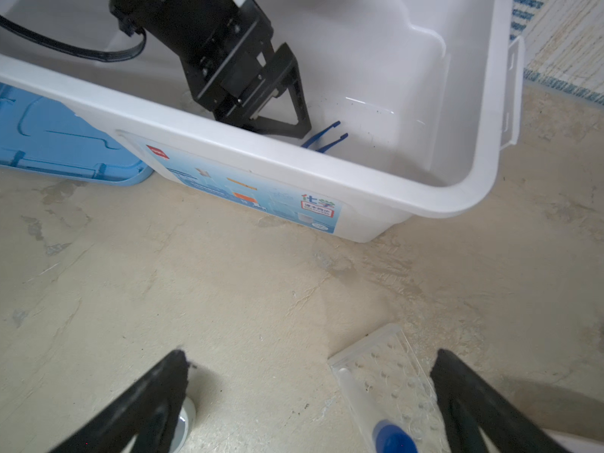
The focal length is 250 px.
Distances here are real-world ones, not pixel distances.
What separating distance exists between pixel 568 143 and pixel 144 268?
56.1 centimetres

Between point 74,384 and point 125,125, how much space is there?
10.03 inches

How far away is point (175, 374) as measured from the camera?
0.090m

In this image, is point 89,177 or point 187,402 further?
point 89,177

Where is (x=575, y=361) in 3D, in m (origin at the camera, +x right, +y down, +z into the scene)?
(0.285, 0.131, 0.257)

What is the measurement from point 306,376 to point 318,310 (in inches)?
2.40

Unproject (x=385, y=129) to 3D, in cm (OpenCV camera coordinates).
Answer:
(11.2, -12.0, 33.5)

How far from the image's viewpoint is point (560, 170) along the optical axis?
0.320 meters

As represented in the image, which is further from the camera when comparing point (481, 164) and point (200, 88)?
point (200, 88)

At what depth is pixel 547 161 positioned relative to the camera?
1.065ft

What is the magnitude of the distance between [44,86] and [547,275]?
1.532 feet

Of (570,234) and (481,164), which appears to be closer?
(481,164)

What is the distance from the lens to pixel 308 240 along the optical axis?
0.985 ft

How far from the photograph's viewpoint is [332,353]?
0.265m

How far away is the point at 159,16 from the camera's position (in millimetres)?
150

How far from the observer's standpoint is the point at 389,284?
28.3 cm

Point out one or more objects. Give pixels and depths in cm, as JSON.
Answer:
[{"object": "white bin", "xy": [462, 196], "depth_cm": 12.7}]

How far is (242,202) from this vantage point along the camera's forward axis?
28.6cm
